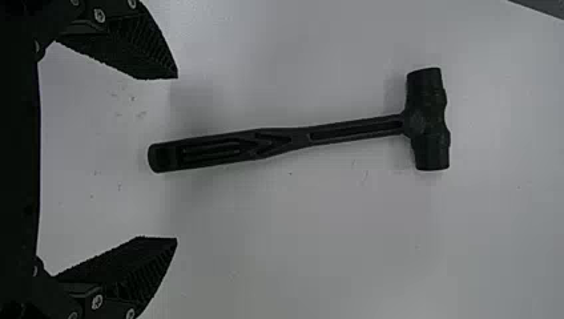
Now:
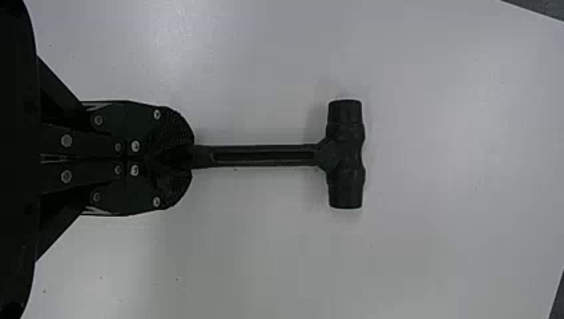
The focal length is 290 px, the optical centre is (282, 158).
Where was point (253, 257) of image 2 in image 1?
[300, 258]
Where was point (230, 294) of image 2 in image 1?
[278, 293]
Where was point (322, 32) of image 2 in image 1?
[369, 49]
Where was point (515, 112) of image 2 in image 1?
[546, 126]
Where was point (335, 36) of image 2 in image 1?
[382, 53]
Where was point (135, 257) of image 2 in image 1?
[190, 258]
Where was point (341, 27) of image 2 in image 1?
[387, 44]
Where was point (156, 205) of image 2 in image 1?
moved
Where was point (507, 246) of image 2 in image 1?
[536, 251]
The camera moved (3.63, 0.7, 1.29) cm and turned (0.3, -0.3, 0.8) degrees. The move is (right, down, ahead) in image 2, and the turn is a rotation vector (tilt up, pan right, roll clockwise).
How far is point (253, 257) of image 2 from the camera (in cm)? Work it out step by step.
In image 1: (300, 258)
Lens distortion: small
Without the rotation = (300, 258) rotated by (-0.3, 0.3, -0.8) degrees = (303, 259)
Shift in x = 303 − 253 = 50 px
Pixels from centre = 303 − 282 = 21 px
Depth = (focal length × move right − pixels from centre × move ahead) ÷ shift = (290 × 3.63 − 21 × 1.29) ÷ 50 = (1052.7 − 27.09) ÷ 50 = 1025.61 ÷ 50 = 20.5 cm
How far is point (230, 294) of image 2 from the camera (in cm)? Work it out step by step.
In image 1: (278, 293)
Lens distortion: small
Without the rotation = (278, 293) rotated by (-0.3, 0.3, -0.8) degrees = (281, 295)
Shift in x = 281 − 230 = 51 px
Pixels from centre = 281 − 282 = -1 px
Depth = (focal length × move right − pixels from centre × move ahead) ÷ shift = (290 × 3.63 − (-1) × 1.29) ÷ 51 = (1052.7 − (-1.29)) ÷ 51 = 1053.99 ÷ 51 = 20.7 cm
